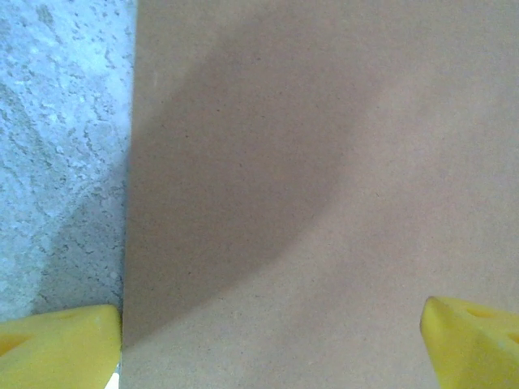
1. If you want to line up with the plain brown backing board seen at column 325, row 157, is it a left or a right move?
right
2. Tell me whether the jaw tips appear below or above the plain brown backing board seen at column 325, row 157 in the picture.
below
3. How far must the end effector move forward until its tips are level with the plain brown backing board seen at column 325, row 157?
3.3 centimeters
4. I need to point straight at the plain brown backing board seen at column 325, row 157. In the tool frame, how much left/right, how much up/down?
1.9 centimeters right, 3.7 centimeters up
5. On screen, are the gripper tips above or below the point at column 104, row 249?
below
